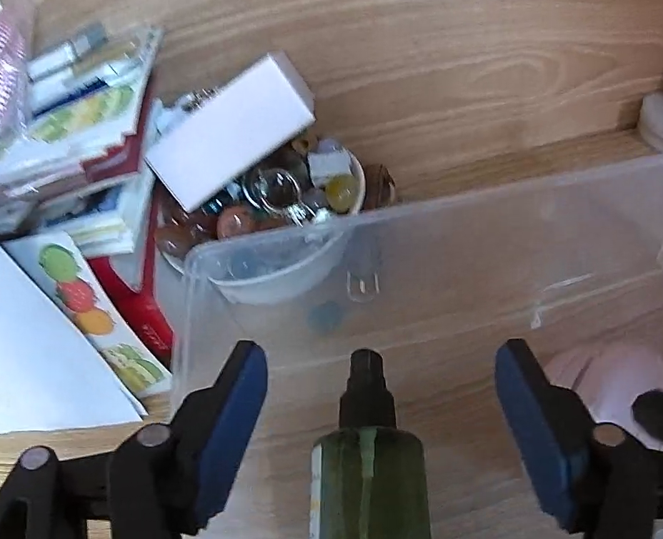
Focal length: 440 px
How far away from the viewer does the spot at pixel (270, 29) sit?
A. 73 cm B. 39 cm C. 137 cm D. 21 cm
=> D.
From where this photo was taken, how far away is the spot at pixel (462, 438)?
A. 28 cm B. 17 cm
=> B.
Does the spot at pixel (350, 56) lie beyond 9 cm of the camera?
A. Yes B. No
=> A.
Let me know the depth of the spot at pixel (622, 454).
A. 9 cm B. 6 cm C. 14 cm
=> B.
